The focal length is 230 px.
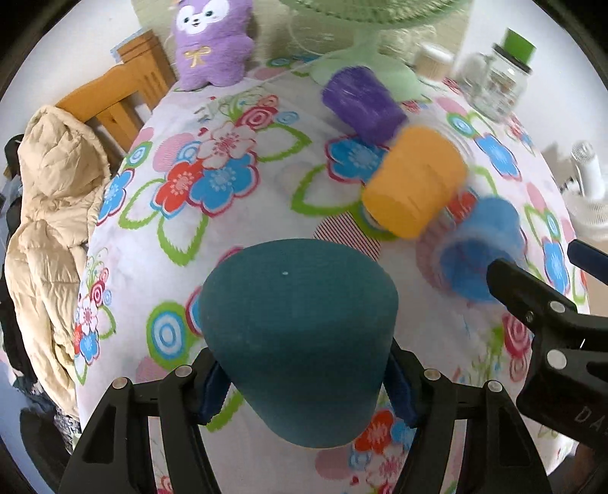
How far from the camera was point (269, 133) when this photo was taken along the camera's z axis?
229 mm

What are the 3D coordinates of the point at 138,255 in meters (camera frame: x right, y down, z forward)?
(-0.167, -0.009, 0.189)

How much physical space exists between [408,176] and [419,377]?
125mm

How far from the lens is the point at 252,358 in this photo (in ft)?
0.213

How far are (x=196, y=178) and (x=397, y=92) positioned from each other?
0.287 meters

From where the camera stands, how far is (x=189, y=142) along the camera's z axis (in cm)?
23.4

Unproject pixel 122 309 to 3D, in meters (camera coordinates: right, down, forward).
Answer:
(-0.179, 0.044, 0.172)

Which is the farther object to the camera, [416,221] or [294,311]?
[416,221]

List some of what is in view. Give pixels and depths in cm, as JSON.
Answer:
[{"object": "dark teal cup", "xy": [300, 334], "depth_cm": 6.3}]

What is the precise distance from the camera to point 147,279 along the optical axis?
7.12 inches

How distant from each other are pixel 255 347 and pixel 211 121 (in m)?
0.298

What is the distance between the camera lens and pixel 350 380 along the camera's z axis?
0.233ft

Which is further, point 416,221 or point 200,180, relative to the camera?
point 200,180

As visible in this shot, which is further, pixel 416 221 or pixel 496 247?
pixel 416 221

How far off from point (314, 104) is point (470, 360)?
326 mm

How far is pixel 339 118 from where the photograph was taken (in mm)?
233

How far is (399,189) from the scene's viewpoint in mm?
140

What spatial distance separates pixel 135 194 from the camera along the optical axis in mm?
214
